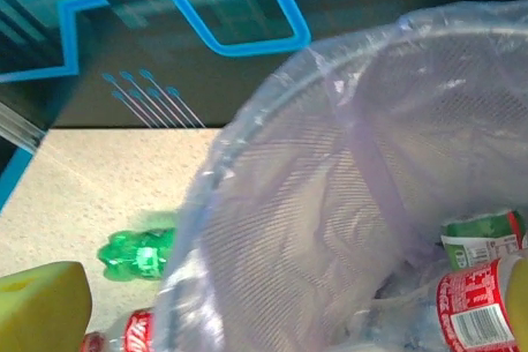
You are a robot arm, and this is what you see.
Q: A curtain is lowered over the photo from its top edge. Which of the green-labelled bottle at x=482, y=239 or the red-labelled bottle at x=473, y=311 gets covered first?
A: the green-labelled bottle
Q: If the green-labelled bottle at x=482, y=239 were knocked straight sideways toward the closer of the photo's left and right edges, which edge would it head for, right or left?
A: right
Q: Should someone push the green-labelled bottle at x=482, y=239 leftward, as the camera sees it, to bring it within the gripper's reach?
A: yes
